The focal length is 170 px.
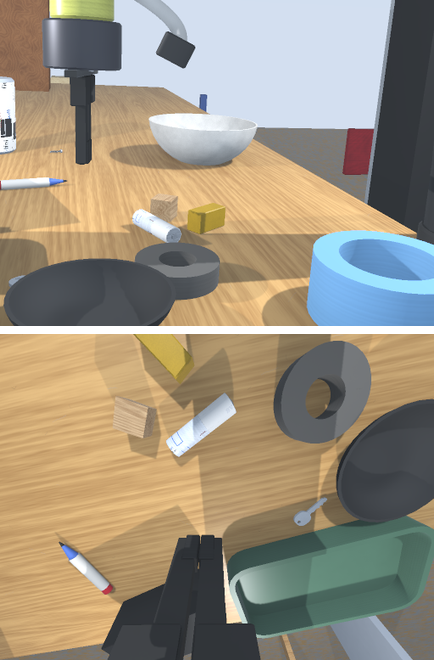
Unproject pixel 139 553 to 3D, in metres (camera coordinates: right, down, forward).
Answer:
(-0.100, 0.072, 0.222)

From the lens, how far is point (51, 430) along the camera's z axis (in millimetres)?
160

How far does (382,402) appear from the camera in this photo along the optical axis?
0.160 m

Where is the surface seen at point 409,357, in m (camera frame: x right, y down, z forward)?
(0.163, -0.118, 0.146)

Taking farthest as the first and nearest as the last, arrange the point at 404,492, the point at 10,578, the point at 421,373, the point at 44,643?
1. the point at 44,643
2. the point at 10,578
3. the point at 404,492
4. the point at 421,373

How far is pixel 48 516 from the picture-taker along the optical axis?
196 millimetres

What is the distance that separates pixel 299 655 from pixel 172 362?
222.7 centimetres

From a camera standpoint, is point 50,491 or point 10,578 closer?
point 50,491

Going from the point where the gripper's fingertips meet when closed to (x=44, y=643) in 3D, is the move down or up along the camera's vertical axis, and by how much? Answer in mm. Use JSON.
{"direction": "down", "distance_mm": 217}

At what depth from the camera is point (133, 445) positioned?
6.59 inches

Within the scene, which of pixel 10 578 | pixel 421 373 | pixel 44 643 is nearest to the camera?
pixel 421 373

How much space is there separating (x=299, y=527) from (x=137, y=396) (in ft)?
0.726

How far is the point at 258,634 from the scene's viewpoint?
0.254 m

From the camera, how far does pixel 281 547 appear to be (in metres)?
0.210

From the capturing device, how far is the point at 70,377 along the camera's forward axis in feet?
0.472

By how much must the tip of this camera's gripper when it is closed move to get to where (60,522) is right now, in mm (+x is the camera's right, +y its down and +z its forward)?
(-169, -3, 75)

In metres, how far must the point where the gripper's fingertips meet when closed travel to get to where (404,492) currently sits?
0.223

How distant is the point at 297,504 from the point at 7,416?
0.969ft

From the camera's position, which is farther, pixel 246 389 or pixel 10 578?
pixel 10 578

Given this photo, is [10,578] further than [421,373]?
Yes

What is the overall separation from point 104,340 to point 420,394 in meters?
0.277

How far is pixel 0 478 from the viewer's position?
0.176 m

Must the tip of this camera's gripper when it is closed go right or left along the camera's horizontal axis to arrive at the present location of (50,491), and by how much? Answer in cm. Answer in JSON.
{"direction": "left", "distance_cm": 16.5}

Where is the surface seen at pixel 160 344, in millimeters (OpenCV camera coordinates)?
(-39, -105, 119)

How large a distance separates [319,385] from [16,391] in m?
0.260

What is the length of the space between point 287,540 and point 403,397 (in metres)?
0.178

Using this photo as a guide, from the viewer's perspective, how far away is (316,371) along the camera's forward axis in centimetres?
13.2
